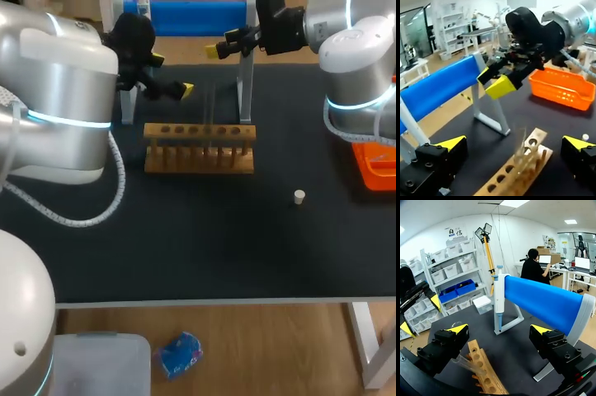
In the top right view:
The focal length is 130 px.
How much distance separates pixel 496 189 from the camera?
8.64 inches

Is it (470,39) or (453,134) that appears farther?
(470,39)

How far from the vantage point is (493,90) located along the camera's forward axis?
7.45 inches

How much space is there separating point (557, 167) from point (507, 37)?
2864mm

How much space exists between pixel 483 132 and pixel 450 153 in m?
0.39

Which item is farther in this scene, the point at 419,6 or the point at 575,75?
the point at 419,6

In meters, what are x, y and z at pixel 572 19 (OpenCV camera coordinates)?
(0.147, -0.158, 0.198)

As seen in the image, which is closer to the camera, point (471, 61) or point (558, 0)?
point (471, 61)

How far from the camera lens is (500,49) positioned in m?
2.79

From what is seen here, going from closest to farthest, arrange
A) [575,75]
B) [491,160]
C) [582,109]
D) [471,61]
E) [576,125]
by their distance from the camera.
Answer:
[471,61] → [491,160] → [576,125] → [582,109] → [575,75]

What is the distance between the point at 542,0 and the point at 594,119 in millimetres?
5628

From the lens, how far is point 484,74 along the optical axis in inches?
10.72

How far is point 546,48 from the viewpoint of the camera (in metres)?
0.21

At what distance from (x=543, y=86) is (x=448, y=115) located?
5.123ft

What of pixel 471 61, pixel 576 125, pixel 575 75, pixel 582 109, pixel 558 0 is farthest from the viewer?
pixel 558 0

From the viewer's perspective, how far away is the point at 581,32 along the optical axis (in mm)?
216

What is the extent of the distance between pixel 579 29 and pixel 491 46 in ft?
12.73

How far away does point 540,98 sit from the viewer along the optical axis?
1.853 feet

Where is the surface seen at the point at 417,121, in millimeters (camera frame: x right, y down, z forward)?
(-172, 51, 237)

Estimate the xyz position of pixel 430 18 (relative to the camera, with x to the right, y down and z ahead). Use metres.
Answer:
(-2.953, -3.209, 4.186)

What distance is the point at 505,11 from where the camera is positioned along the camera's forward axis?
9.644ft

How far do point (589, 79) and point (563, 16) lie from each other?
231.1 cm

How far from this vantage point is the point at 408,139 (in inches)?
55.99
